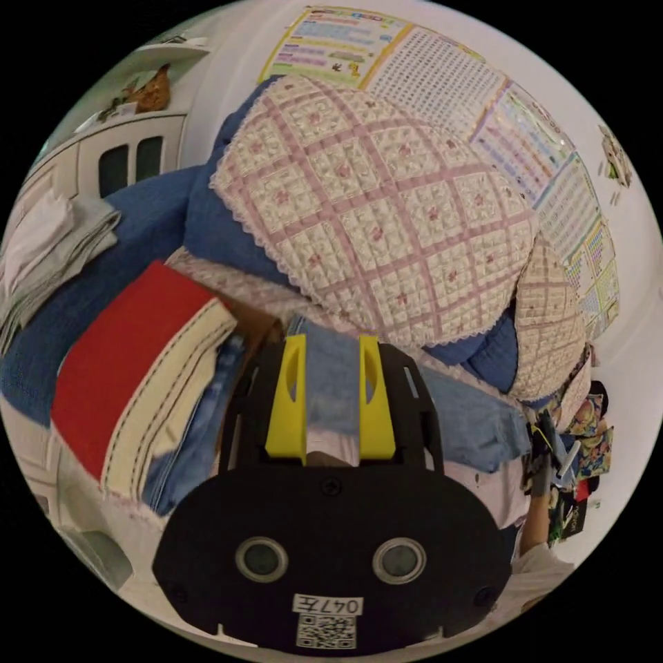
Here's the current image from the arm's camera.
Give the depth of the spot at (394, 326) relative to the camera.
about 567 mm
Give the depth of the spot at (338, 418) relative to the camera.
about 434 mm
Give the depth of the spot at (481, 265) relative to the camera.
about 467 mm
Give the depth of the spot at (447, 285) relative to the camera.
about 493 mm
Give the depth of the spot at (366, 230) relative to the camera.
about 430 mm
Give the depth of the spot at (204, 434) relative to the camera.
about 282 mm
